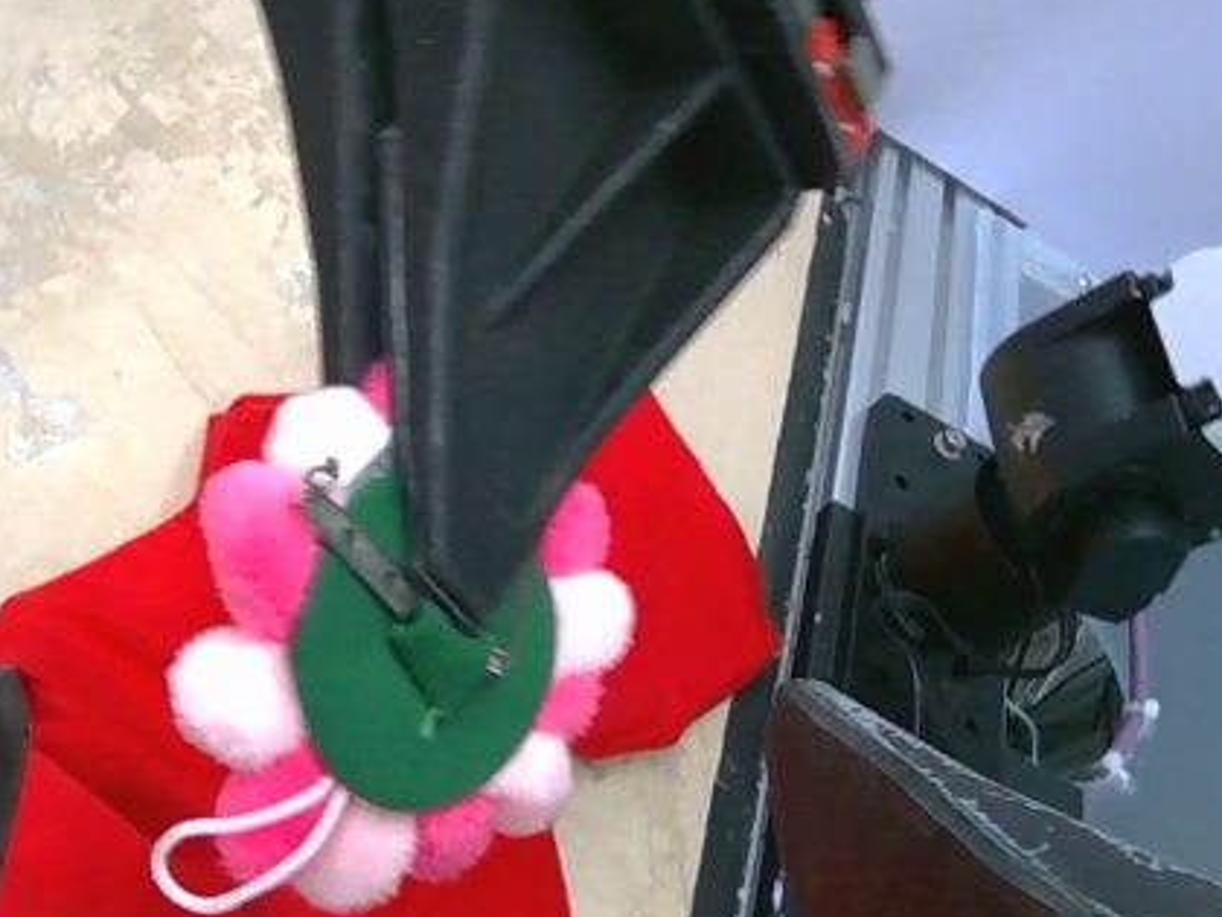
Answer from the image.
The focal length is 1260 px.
Question: If the goal is to get the white pompom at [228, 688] farther from the photo's vertical midline, should I tap its right or left side?
(1) right
(2) left
Answer: (1)

Question: In a left-to-right mirrored copy of this picture, which half holds the white pompom: left or right?
(1) right
(2) left
Answer: (1)

